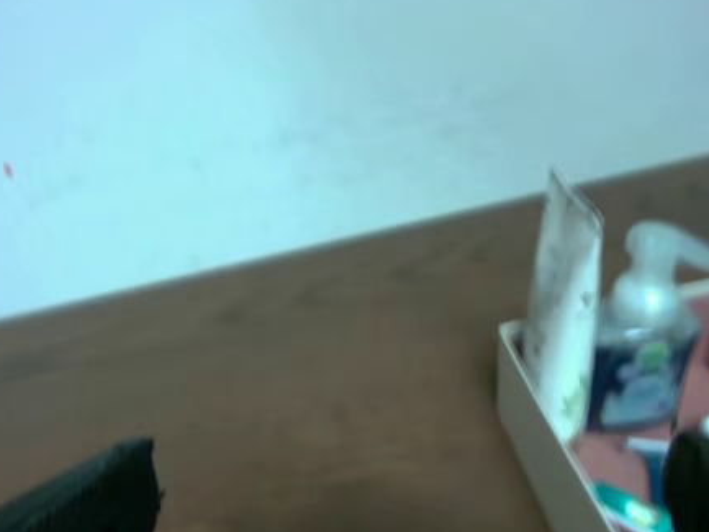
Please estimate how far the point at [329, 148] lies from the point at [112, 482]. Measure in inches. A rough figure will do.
22 inches
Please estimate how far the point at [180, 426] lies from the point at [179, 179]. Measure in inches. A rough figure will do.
11 inches
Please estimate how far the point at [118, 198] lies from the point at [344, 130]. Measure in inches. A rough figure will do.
10 inches
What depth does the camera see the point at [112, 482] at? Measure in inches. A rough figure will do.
3 inches
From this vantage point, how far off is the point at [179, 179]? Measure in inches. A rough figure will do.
24 inches
